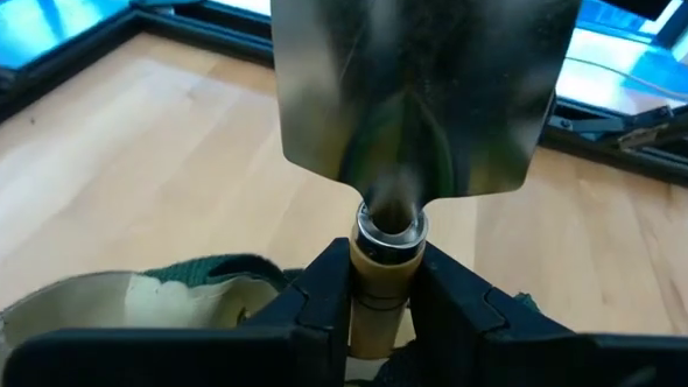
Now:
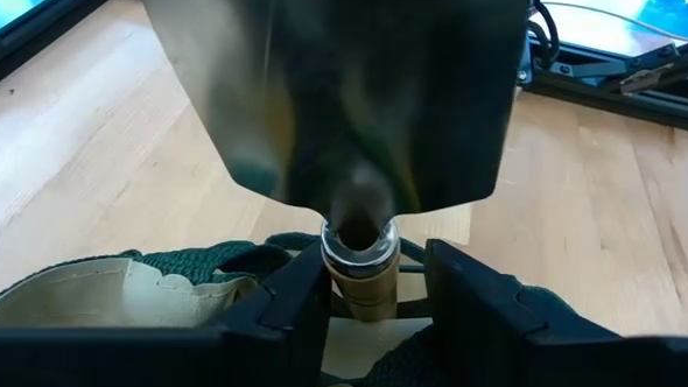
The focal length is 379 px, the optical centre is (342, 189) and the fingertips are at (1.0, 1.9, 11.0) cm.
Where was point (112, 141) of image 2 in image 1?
[127, 172]
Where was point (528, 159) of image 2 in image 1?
[530, 209]
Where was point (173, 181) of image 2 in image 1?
[184, 214]
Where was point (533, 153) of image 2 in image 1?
[535, 203]
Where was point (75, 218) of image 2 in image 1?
[83, 247]
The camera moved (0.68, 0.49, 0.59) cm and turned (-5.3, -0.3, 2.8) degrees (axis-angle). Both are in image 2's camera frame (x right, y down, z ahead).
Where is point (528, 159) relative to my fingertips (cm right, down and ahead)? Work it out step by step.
Match in image 1: (530, 209)
Lens distortion: small
Without the rotation = (530, 209) rotated by (5.3, 0.3, -2.8) degrees = (532, 165)
Disparity in y = 165 − 159 = 6 px, too small to triangulate
Depth ≈ 31.1 cm
Right of the camera = (x − centre x) × depth ÷ focal length = (528 − 342) × 31.1 ÷ 379 = 15.3 cm
Down from the camera = (y − centre y) × depth ÷ focal length = (159 − 189) × 31.1 ÷ 379 = -2.5 cm
From the fingertips = (right, down, depth) − fingertips = (15.3, -2.5, 31.1) − (1.0, 1.9, 11.0) = (14.3, -4.4, 20.1) cm
If I closed now, would that point be between the fingertips? no
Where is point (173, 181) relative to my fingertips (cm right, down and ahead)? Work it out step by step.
Match in image 1: (184, 214)
Lens distortion: small, but the shift is too small to rely on once the turn is undone
Depth ≈ 26.0 cm
Right of the camera = (x − centre x) × depth ÷ focal length = (173 − 342) × 26.0 ÷ 379 = -11.6 cm
Down from the camera = (y − centre y) × depth ÷ focal length = (181 − 189) × 26.0 ÷ 379 = -0.5 cm
From the fingertips = (right, down, depth) − fingertips = (-11.6, -0.5, 26.0) − (1.0, 1.9, 11.0) = (-12.6, -2.4, 15.0) cm
If I closed now, would that point be between the fingertips? no
